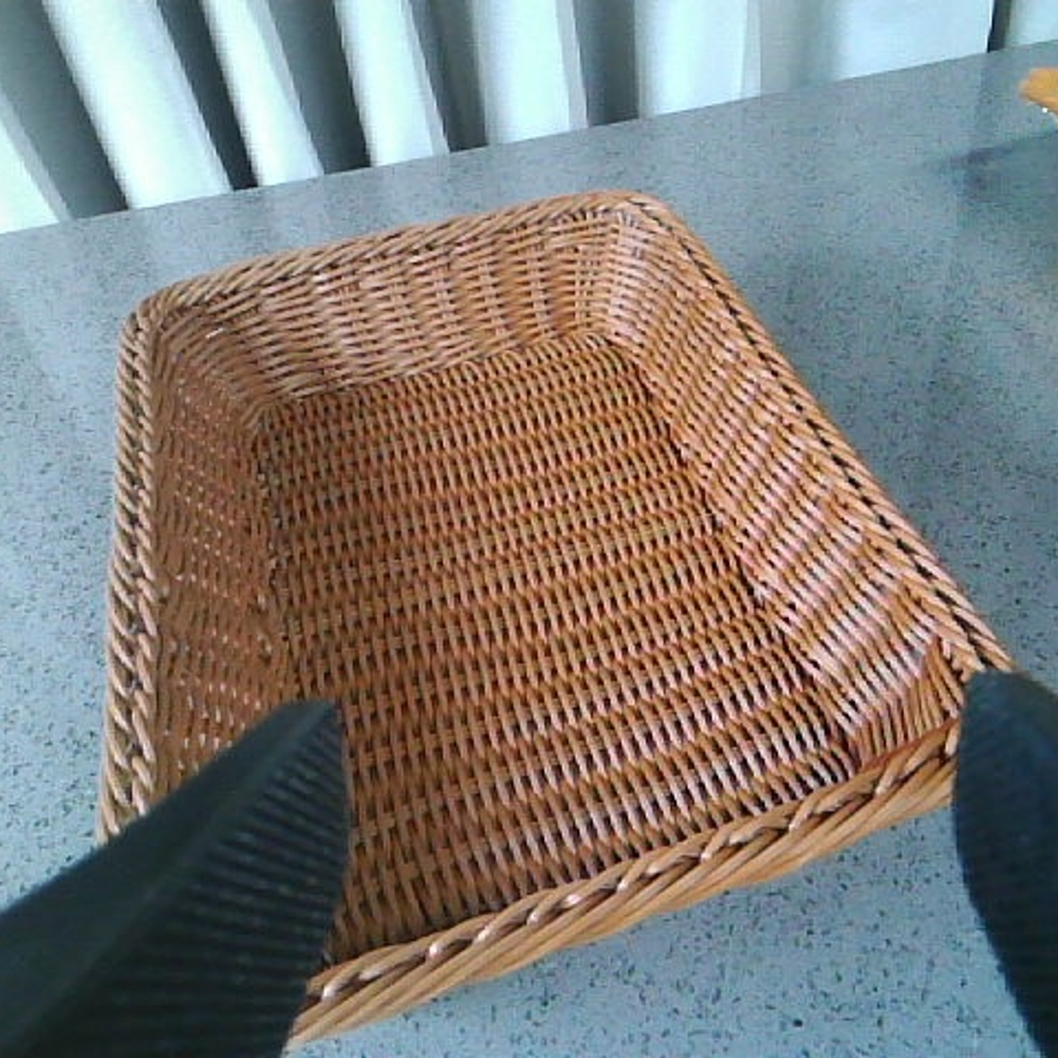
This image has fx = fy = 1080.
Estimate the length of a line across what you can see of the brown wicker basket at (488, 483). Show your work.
Real span ~ 23.9 cm
Opposite edges: (106, 713), (847, 447)
Span in the image = sqrt((847 - 106)**2 + (713 - 447)**2) = 787 px
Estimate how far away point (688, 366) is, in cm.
45.6
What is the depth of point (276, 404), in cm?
48.6
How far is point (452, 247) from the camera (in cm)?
49.1
